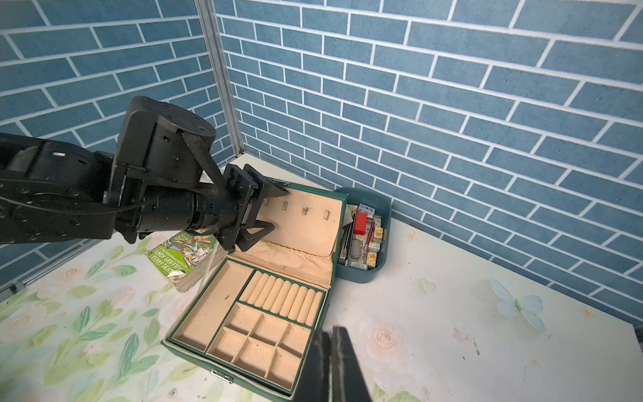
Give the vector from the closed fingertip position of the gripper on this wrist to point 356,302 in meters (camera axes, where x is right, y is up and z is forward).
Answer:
(0.067, -0.135, 0.386)

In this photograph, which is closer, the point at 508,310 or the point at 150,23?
the point at 508,310

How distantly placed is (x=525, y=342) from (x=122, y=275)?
850 mm

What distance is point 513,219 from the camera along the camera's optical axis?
19.83 inches

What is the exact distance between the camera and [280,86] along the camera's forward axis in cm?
65.4

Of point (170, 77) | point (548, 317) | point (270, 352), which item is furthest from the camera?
point (170, 77)

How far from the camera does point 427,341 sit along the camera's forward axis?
0.434m

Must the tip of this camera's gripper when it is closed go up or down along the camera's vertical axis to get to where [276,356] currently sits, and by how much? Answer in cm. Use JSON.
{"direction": "down", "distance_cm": 17.3}

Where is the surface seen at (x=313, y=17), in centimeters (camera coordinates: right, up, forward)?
(-2.5, 39.8, 50.3)

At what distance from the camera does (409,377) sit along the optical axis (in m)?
0.392

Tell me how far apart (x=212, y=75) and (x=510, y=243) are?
3.128 feet

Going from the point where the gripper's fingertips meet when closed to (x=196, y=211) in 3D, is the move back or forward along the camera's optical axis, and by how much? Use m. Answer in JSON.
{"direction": "forward", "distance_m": 0.156}

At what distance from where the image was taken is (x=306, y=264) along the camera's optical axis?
0.451 meters

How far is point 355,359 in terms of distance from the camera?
0.073 meters

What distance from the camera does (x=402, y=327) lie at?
0.450 m

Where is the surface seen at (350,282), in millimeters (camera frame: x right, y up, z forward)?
(60, -156, 512)

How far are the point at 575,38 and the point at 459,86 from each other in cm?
14.9

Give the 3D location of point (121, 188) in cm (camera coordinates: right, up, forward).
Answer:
(-18.0, 1.7, 19.9)

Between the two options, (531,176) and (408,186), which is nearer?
(531,176)

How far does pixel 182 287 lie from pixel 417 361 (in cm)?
47.6

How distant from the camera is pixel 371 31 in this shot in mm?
457

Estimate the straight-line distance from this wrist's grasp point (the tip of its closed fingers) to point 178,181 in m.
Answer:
0.207

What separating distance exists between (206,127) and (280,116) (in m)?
0.525

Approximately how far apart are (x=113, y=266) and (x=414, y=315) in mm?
669

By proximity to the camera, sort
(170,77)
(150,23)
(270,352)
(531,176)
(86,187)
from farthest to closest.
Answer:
(170,77) → (150,23) → (531,176) → (270,352) → (86,187)

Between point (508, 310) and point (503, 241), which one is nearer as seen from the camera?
point (508, 310)

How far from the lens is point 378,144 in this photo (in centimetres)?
58.7
